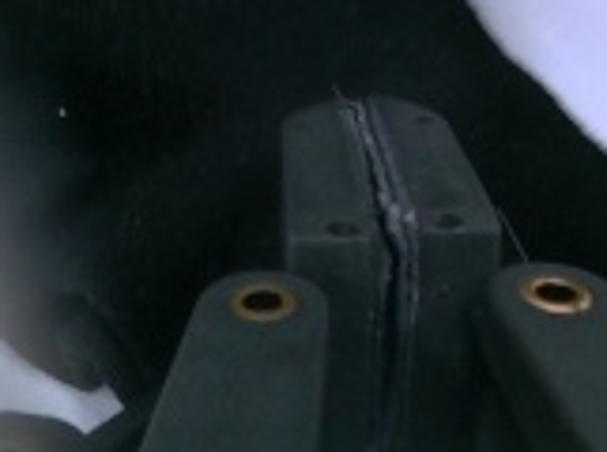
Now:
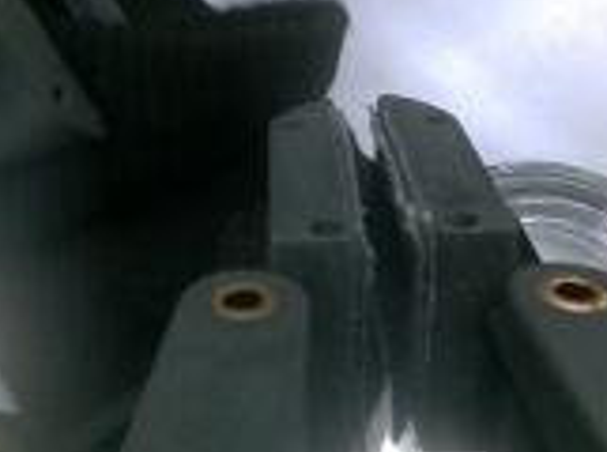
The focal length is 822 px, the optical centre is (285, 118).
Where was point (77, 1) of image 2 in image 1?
moved
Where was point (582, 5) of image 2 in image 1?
out of view
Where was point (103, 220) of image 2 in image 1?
hidden
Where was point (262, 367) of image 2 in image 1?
on the gripper
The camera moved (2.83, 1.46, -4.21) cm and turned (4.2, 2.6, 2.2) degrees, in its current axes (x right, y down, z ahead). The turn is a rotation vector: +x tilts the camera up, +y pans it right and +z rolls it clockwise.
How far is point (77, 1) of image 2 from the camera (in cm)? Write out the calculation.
Match in image 1: it moved, so can't triangulate
Estimated depth ≈ 14.0 cm
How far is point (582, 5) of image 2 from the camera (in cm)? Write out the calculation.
Match in image 1: out of view, so can't triangulate
Estimated depth ≈ 20.5 cm
